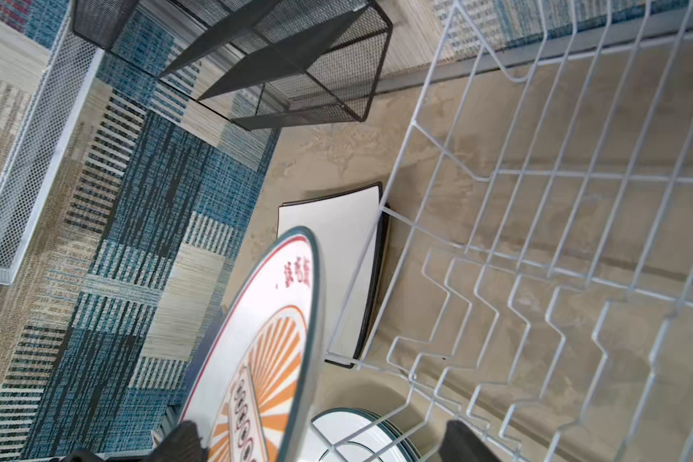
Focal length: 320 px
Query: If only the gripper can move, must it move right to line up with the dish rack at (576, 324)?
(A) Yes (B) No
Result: A
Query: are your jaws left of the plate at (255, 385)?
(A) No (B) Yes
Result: A
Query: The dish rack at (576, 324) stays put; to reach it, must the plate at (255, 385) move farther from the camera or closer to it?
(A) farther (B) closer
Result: A
